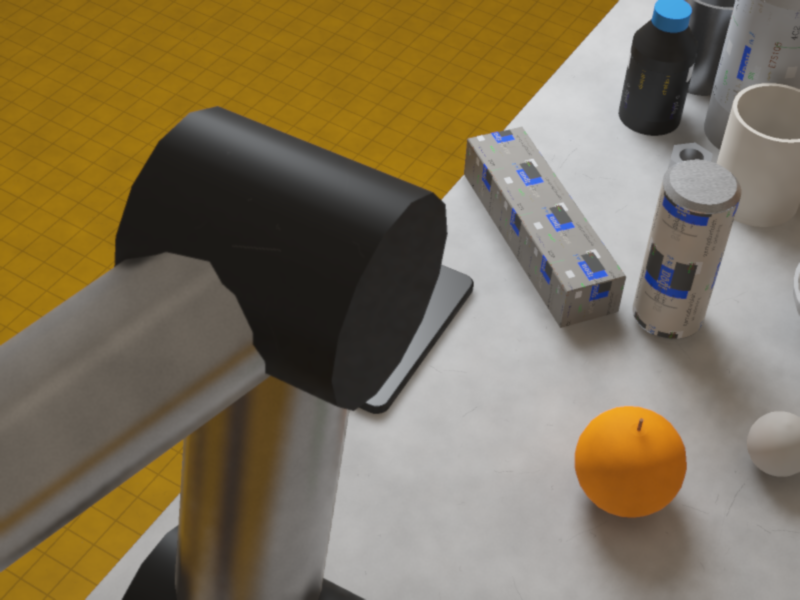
- What is the distance between the camera and the box seen at (544, 227), in cm? Answer in JSON.
- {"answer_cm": 101.3}
- What is the depth value of the can seen at (685, 248), in cm? Answer in JSON.
- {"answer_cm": 92.2}
- Which is further off, the bottle seen at (659, 70) or the ball seen at (776, 443)? Answer in JSON.
- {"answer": "bottle"}
